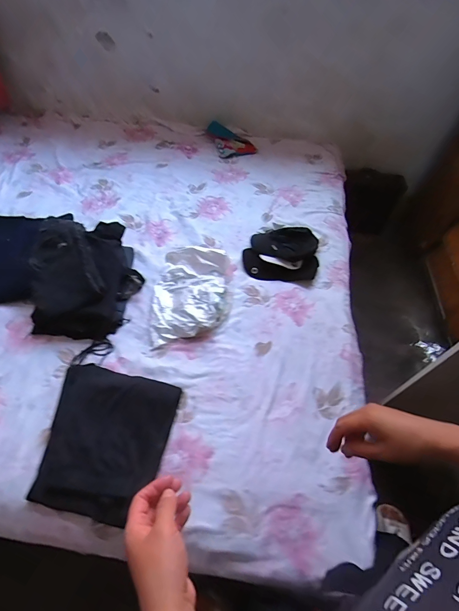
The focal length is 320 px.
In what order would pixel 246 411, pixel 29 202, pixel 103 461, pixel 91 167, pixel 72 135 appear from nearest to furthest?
pixel 103 461
pixel 246 411
pixel 29 202
pixel 91 167
pixel 72 135

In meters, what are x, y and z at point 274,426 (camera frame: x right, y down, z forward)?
(0.123, 0.328, 0.860)

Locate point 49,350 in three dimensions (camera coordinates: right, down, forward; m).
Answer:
(-0.543, 0.137, 0.959)

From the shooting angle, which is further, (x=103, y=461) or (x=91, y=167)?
(x=91, y=167)

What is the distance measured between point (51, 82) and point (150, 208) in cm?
100.4

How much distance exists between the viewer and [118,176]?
4.881ft

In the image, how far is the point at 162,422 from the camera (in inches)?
32.02

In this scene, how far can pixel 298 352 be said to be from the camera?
1011 millimetres

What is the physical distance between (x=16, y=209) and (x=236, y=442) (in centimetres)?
127.6

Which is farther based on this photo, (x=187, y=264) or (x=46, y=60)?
(x=46, y=60)

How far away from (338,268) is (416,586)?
1.142 meters

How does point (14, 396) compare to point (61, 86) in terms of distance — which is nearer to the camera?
point (14, 396)

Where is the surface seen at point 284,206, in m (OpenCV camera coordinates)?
(0.255, -0.461, 1.483)

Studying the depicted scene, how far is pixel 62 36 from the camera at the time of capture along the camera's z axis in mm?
1508

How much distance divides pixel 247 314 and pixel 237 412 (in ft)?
1.088

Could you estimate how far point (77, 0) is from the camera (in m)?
1.379

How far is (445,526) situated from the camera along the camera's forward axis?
0.875 feet

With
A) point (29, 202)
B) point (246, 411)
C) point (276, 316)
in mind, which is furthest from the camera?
point (29, 202)

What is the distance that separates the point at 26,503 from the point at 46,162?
4.765 feet

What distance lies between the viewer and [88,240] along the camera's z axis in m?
1.011

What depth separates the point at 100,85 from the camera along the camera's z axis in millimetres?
1663

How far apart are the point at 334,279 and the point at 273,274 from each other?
25.3 cm

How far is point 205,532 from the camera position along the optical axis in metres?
0.717
